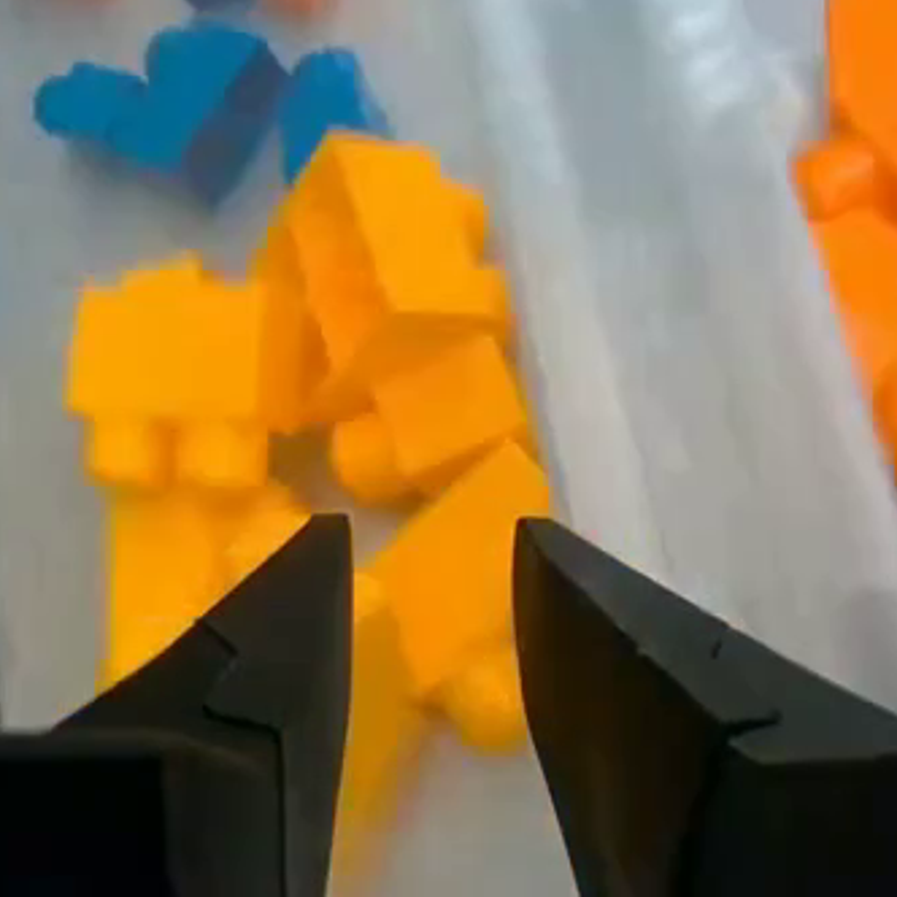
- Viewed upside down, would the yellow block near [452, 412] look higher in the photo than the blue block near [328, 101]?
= yes
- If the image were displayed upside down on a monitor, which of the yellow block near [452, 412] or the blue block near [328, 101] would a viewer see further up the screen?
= the yellow block
